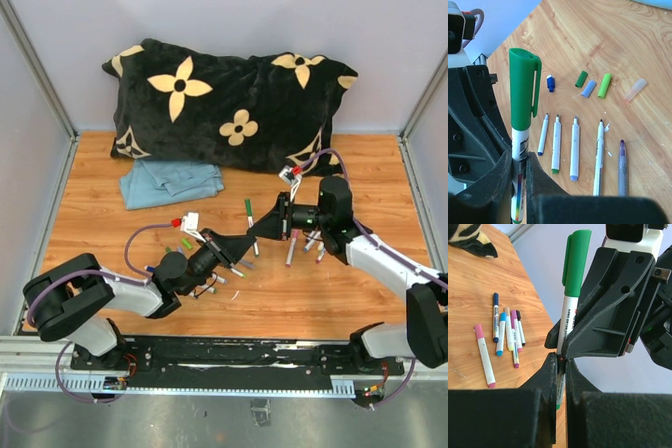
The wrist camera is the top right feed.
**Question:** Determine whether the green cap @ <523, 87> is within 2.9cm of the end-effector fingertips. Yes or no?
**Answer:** no

